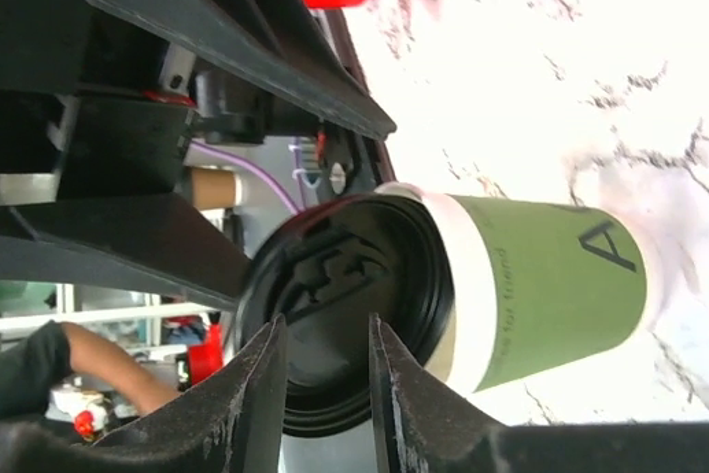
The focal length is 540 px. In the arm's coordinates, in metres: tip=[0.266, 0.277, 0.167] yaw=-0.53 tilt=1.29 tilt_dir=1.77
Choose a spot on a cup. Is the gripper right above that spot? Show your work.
Cup: pixel (557, 283)
Spot straight below the gripper: (471, 321)
Offset right in the image ≈ -0.006 m (measured parallel to the ground, though from here the point appears right of the landing spot)
Offset up in the image ≈ 0.009 m
Image right, in the arm's axes = (cos(yaw), sin(yaw)) = (cos(-0.53), sin(-0.53)) = (0.863, -0.506)
Image up, in the arm's axes = (-sin(yaw), cos(yaw)) = (0.506, 0.863)
Move = offset right * image right + offset up * image up = -0.006 * (0.863, -0.506) + 0.009 * (0.506, 0.863) = (-0.001, 0.011) m
Target = tip + move = (0.266, 0.277) + (-0.001, 0.011) = (0.265, 0.288) m
Length of the move = sqrt((-0.001)^2 + 0.011^2) = 0.011 m
Lined up (within 0.02 m)? 0.011 < 0.02, so yes
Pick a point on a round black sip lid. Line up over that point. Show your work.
Round black sip lid: pixel (353, 258)
Spot straight below the gripper: (471, 321)
Offset right in the image ≈ -0.015 m
Offset up in the image ≈ 0.020 m
Image right, in the arm's axes = (cos(yaw), sin(yaw)) = (cos(-0.53), sin(-0.53)) = (0.863, -0.506)
Image up, in the arm's axes = (-sin(yaw), cos(yaw)) = (0.506, 0.863)
Move = offset right * image right + offset up * image up = -0.015 * (0.863, -0.506) + 0.020 * (0.506, 0.863) = (-0.003, 0.025) m
Target = tip + move = (0.266, 0.277) + (-0.003, 0.025) = (0.263, 0.302) m
Length of the move = sqrt((-0.003)^2 + 0.025^2) = 0.025 m
Lined up to begin with (within 0.02 m)? 0.025 >= 0.02, so no
